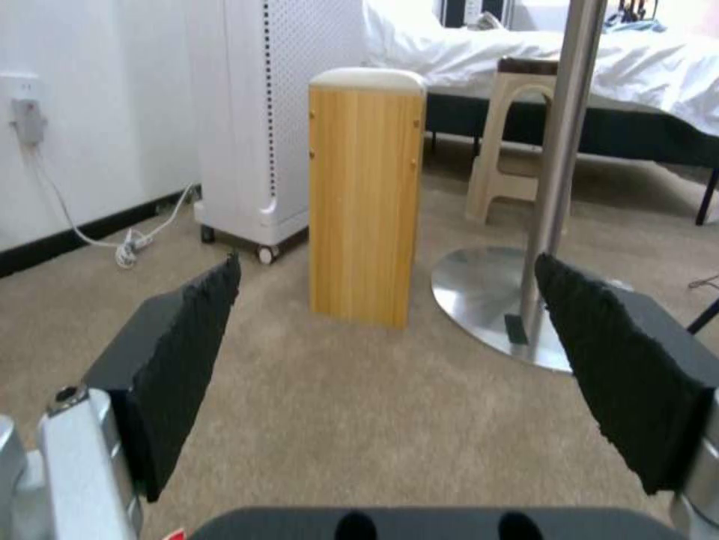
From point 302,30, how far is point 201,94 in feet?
1.05

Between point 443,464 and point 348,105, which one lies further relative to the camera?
point 348,105

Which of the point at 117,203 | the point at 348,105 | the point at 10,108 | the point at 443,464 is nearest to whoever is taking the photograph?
the point at 443,464

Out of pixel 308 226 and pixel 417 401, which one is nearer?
pixel 417 401

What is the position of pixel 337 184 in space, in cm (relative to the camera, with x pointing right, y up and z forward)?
(-5.3, 13.9, 79.8)

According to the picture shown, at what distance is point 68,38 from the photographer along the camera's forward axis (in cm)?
103.4

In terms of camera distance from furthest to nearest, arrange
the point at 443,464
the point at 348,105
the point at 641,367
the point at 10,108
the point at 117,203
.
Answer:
1. the point at 117,203
2. the point at 10,108
3. the point at 348,105
4. the point at 443,464
5. the point at 641,367

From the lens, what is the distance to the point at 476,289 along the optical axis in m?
1.00

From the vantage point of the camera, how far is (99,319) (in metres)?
0.84

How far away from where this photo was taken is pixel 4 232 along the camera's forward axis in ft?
3.19

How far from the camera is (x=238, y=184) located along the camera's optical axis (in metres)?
1.07

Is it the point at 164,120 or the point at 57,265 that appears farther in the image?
the point at 164,120

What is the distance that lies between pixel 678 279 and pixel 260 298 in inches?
50.59

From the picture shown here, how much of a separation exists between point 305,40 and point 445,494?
3.122 feet

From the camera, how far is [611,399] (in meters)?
0.09

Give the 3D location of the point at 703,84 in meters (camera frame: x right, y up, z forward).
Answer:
(1.360, 0.548, 1.438)

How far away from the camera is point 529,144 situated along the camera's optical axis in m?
1.64

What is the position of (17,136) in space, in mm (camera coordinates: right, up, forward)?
(-921, 265, 962)

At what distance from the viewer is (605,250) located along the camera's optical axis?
130.6 cm

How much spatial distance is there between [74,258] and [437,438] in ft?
3.67

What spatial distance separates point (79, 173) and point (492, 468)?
129.5cm

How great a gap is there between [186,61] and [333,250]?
39.77 inches

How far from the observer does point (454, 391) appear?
0.71m
